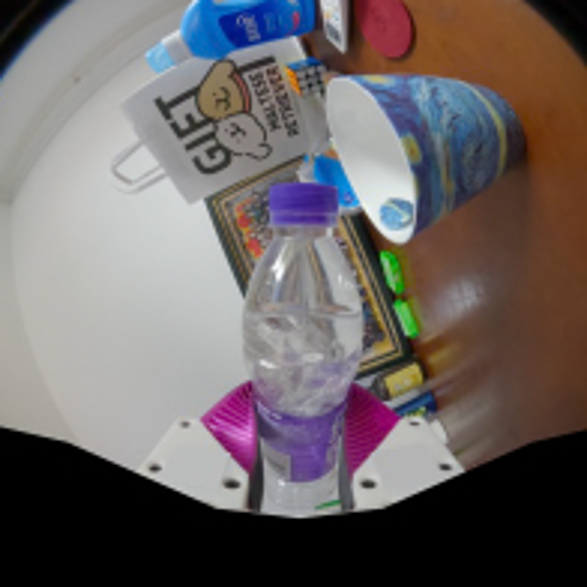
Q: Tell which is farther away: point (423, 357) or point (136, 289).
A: point (136, 289)
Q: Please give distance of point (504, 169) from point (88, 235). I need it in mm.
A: about 1107mm
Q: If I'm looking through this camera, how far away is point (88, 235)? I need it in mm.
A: about 733mm
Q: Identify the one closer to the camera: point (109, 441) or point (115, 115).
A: point (115, 115)
